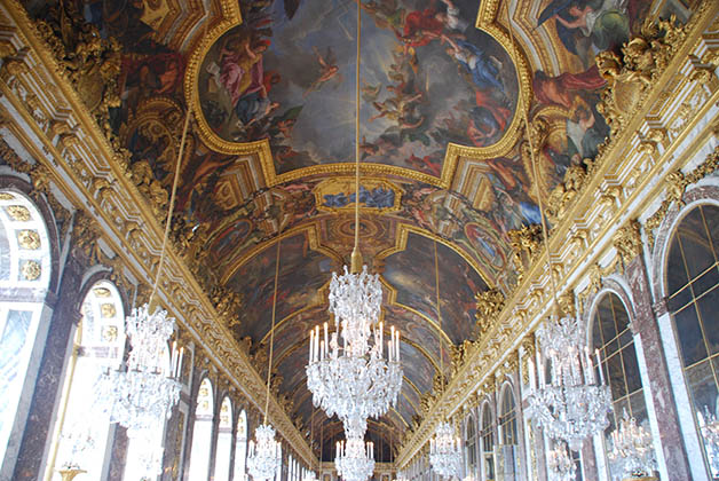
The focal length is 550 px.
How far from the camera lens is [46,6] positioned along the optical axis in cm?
666

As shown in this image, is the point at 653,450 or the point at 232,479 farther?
the point at 232,479

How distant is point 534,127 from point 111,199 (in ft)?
25.0

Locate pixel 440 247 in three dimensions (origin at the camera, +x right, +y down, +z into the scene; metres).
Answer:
(2.53, 0.23, 17.19)

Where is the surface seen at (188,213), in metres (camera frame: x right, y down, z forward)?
(-3.79, -0.60, 12.14)

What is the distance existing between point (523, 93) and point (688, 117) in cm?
389

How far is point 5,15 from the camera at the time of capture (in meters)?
5.86

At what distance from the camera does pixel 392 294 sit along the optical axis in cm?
2189

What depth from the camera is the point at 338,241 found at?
60.2 ft

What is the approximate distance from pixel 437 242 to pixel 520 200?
4.98 metres

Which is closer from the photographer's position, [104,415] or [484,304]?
[104,415]

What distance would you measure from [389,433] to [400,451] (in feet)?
14.1

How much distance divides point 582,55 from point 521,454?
8.98 metres

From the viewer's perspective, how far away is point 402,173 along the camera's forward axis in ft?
47.3

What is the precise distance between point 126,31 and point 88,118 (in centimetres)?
169

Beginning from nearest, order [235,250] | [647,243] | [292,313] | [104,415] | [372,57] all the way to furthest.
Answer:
[104,415] → [647,243] → [372,57] → [235,250] → [292,313]

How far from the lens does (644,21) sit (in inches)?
284

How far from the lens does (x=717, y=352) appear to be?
5926 mm

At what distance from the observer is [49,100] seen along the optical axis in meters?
6.89

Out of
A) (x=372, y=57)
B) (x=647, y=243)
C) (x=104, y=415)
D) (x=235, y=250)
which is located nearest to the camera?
(x=104, y=415)

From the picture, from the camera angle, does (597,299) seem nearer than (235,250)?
Yes

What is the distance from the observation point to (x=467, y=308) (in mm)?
18391

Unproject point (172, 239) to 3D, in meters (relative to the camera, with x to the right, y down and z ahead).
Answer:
(-3.87, -0.01, 11.34)
